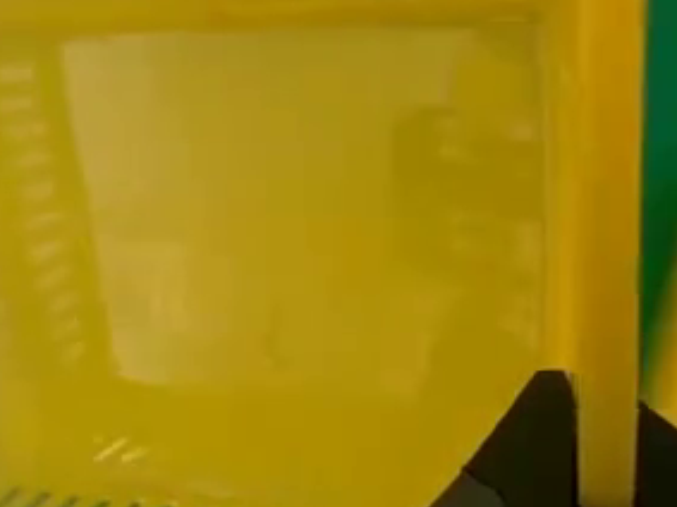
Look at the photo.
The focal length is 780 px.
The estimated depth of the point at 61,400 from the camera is 8.6 inches.
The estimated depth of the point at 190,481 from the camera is 8.2 inches.
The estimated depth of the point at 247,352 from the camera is 7.9 inches.
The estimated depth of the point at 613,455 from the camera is 2.8 inches.
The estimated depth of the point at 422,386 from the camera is 7.3 inches.
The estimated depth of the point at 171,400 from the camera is 8.2 inches.
